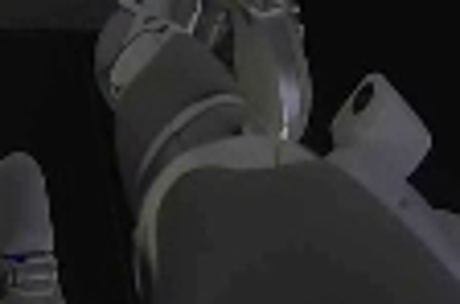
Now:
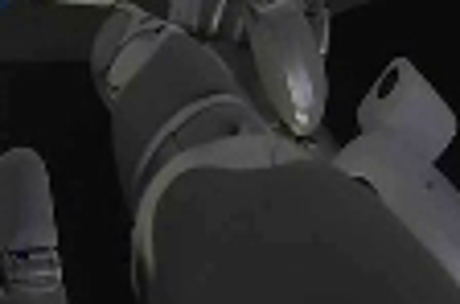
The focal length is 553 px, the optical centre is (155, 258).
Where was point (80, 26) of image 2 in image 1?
out of view
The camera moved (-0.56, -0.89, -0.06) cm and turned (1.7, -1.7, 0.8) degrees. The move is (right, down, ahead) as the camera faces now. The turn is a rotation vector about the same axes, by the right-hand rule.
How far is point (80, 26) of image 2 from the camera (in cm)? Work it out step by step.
Same point in image 1: out of view, so can't triangulate
Estimated depth ≈ 52.2 cm
